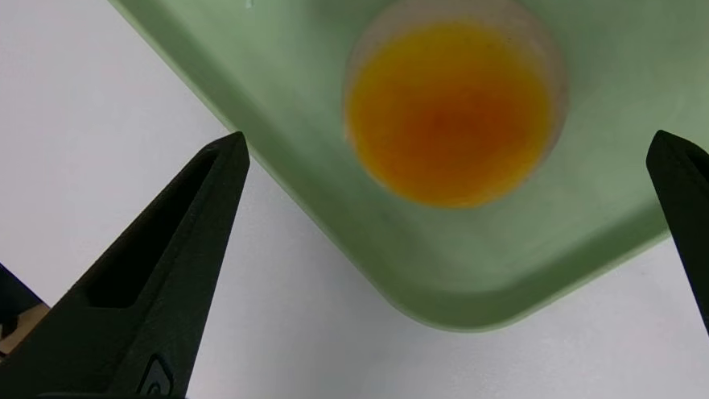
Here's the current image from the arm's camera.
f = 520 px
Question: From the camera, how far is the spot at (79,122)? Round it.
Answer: In camera coordinates, the spot at (79,122) has a depth of 8 inches.

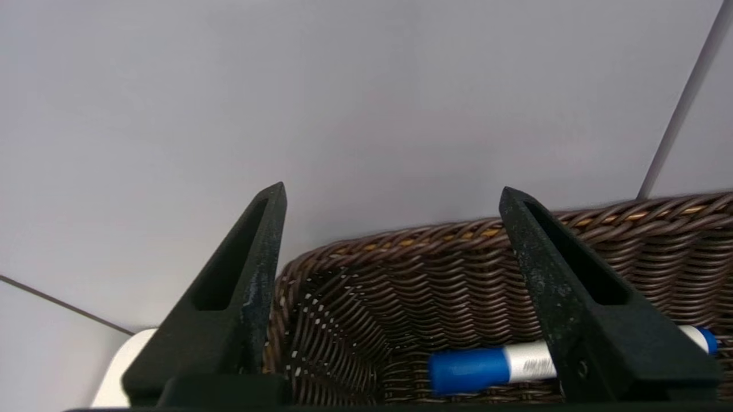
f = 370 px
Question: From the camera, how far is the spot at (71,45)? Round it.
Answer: In camera coordinates, the spot at (71,45) has a depth of 5 inches.

